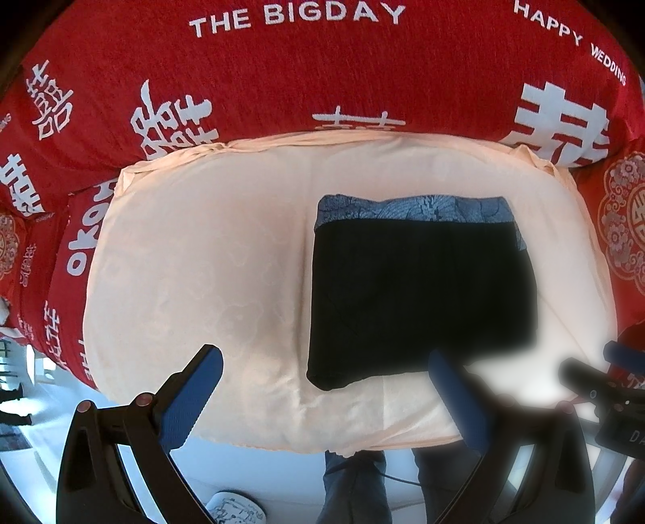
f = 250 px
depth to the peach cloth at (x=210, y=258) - 0.37 meters.
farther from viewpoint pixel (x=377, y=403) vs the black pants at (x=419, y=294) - Pixel (x=377, y=403).
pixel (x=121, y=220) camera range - 0.40 meters.
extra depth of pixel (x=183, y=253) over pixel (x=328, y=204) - 0.07 meters.
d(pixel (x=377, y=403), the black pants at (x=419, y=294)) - 0.16 meters.
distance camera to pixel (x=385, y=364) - 0.25 meters.
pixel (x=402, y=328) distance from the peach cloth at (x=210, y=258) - 0.30 meters.
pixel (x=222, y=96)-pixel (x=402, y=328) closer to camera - Pixel (x=402, y=328).
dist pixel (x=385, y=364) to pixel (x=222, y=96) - 0.46 meters.
